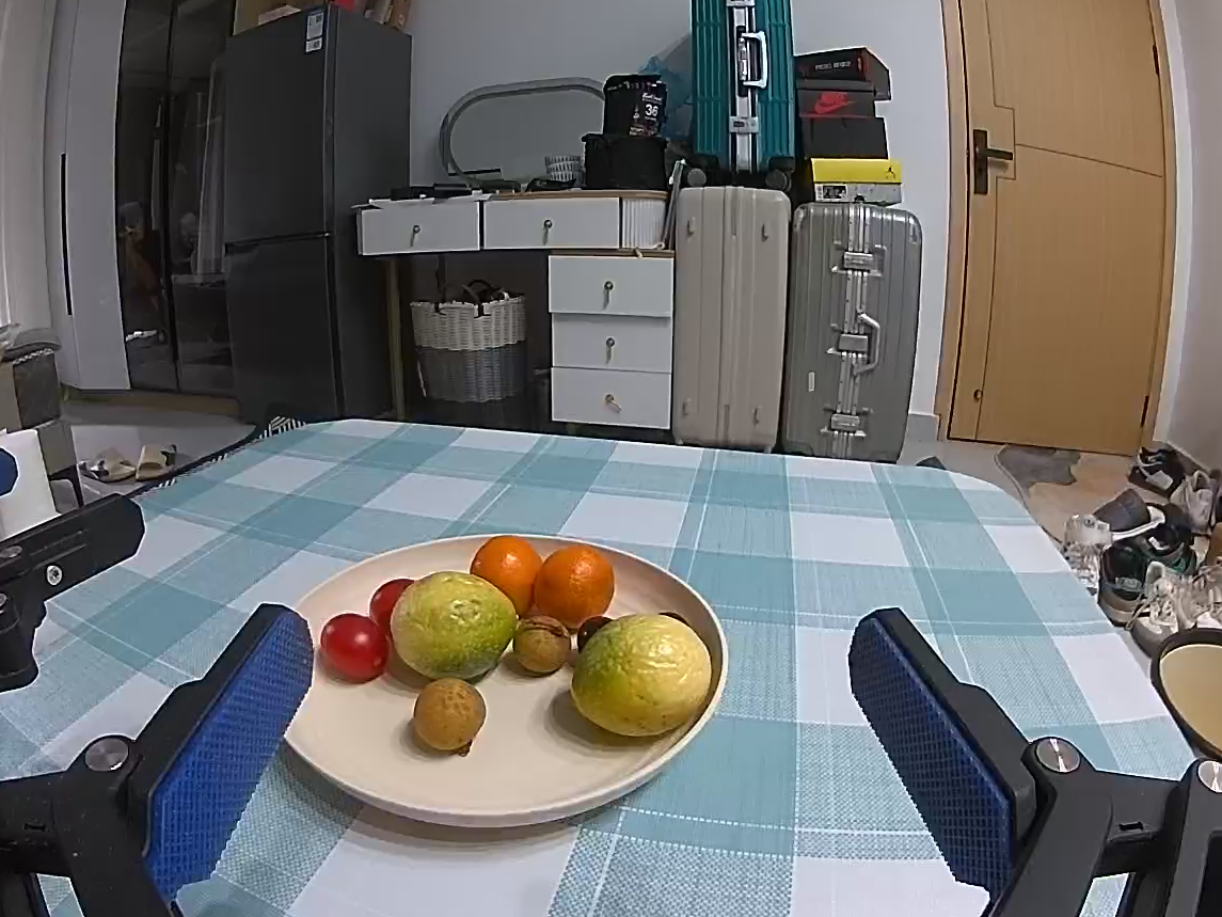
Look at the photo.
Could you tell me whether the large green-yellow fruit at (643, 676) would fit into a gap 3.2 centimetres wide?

No

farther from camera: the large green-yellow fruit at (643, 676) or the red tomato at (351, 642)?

red tomato

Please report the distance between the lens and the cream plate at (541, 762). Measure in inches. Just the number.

9.2

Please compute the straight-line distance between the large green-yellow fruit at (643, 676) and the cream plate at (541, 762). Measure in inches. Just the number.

2.2

